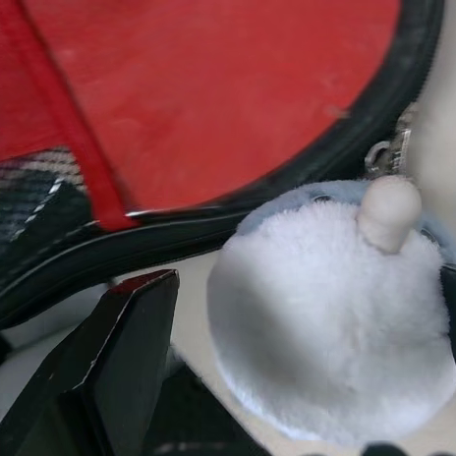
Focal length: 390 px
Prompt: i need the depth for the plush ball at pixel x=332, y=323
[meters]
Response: 0.091 m from the camera.

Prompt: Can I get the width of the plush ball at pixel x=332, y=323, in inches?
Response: roughly 2.4 in

